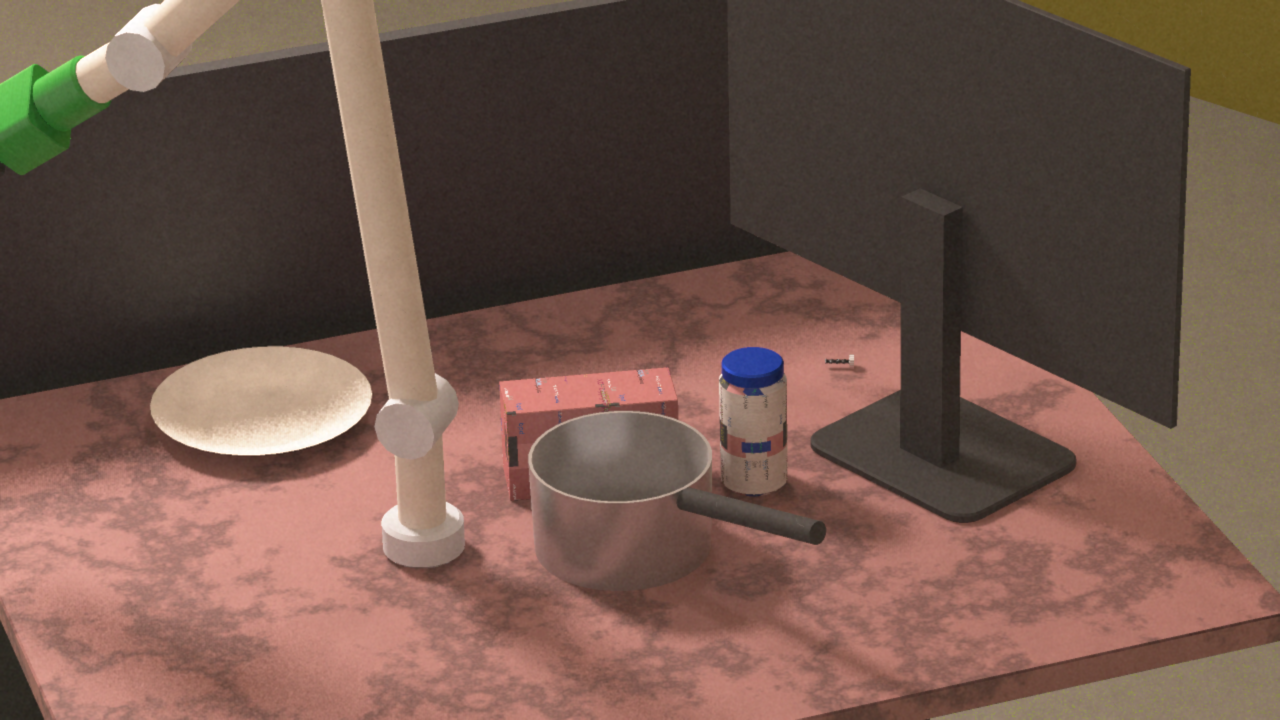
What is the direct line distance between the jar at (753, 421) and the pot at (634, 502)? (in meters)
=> 0.20 m
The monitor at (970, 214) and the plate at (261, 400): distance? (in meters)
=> 0.75 m
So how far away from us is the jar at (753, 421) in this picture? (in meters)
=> 4.21 m
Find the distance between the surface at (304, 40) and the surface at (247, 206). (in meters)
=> 2.73 m
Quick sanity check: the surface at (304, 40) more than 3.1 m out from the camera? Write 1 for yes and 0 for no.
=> 1
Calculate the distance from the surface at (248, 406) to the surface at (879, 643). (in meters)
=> 0.75 m
